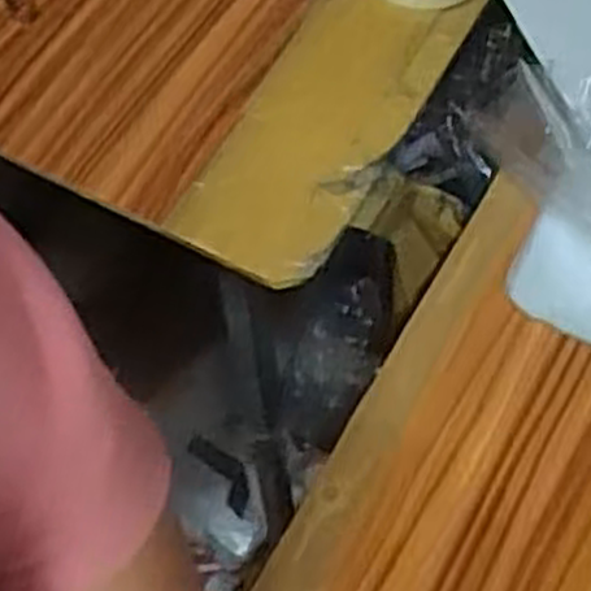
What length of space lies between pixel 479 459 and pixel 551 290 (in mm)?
139

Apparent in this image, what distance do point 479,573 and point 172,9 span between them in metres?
0.411

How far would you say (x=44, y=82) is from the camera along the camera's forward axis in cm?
66.1

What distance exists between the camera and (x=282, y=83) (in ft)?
2.130

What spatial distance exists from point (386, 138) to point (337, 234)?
76 mm

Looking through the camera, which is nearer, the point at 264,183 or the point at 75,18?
the point at 264,183

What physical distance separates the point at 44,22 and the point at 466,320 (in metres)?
0.346

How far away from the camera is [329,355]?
0.769 metres

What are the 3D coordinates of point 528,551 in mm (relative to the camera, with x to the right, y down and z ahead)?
(114, 124, 508)

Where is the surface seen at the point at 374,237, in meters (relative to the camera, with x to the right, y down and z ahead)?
(0.047, -0.035, 0.606)

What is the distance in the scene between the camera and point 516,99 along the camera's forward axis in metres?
0.619

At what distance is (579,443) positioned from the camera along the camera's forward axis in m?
0.528

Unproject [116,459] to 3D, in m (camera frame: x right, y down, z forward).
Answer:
(-0.055, 0.050, 0.334)

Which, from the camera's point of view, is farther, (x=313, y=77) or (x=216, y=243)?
(x=313, y=77)

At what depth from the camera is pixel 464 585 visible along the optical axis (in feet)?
1.649

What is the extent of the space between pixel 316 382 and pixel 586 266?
25.8cm

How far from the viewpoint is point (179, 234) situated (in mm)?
591

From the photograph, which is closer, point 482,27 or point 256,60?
point 256,60

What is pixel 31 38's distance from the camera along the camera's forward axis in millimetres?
679

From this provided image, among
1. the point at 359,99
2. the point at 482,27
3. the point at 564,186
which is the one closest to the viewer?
the point at 564,186

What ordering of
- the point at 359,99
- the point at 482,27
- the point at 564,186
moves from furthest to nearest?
the point at 482,27 → the point at 359,99 → the point at 564,186

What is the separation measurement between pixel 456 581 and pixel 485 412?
86 millimetres

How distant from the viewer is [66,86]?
0.653 meters
